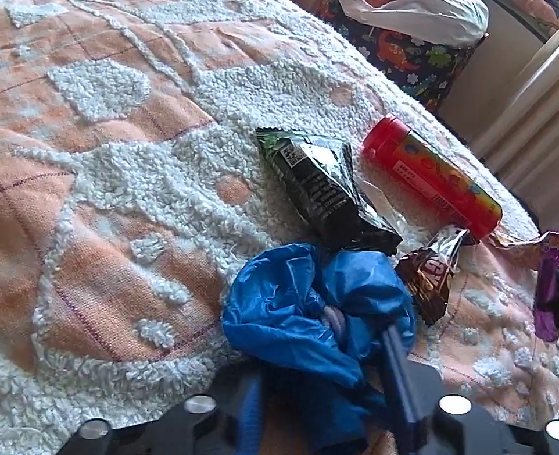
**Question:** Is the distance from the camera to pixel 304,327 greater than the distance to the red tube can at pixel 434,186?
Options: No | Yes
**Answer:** No

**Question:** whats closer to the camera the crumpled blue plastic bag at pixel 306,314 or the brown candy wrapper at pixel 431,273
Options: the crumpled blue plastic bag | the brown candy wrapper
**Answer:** the crumpled blue plastic bag

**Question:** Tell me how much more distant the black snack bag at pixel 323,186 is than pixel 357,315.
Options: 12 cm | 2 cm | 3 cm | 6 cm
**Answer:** 3 cm

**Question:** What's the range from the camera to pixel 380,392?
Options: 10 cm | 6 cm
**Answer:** 10 cm

